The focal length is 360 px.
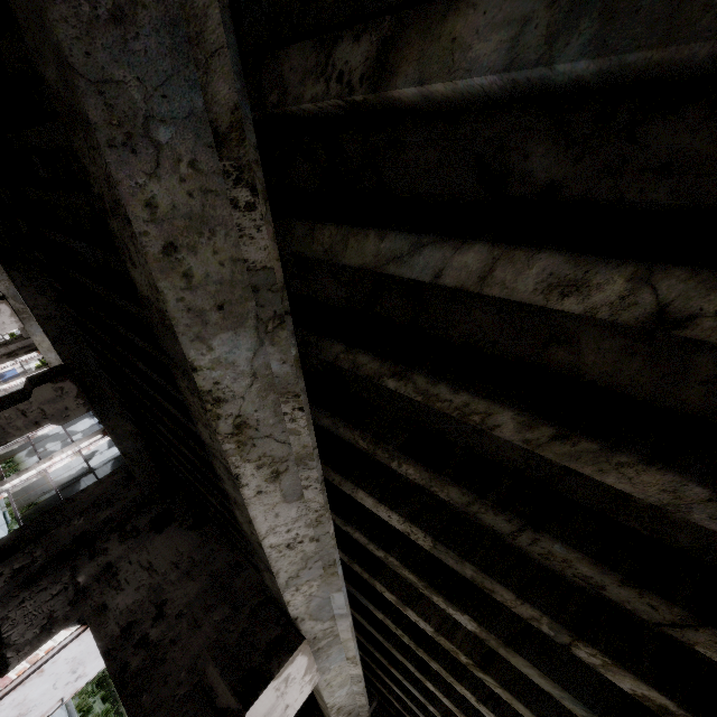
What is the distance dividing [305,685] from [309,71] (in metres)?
3.99

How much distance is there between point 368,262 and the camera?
1319 mm

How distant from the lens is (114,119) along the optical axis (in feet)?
3.34

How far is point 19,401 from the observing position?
5.79 metres

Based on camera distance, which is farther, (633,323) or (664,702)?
(664,702)

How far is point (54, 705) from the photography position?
6.14 metres

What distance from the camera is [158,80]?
102 centimetres

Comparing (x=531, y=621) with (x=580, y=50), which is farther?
(x=531, y=621)

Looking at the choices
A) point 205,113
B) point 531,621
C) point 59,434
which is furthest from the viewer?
point 59,434

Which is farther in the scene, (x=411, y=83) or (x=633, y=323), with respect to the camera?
(x=411, y=83)

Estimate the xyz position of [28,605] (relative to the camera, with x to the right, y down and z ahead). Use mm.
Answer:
(-5781, 4328, 6281)

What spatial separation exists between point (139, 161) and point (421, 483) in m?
1.68

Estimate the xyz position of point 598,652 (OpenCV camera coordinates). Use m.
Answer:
(0.99, 1.21, 1.47)

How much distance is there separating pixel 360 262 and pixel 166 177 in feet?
2.24

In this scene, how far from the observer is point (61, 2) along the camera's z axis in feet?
2.89

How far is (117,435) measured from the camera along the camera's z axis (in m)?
7.14

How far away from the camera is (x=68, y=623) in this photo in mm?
5992

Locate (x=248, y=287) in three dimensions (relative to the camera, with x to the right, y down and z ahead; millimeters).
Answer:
(-434, -280, 1409)

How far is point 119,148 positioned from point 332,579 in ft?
9.26

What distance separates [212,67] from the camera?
3.43 feet

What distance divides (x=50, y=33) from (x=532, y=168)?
1.30 meters

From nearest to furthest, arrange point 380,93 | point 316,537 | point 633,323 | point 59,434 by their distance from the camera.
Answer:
point 633,323
point 380,93
point 316,537
point 59,434

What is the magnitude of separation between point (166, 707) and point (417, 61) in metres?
3.88
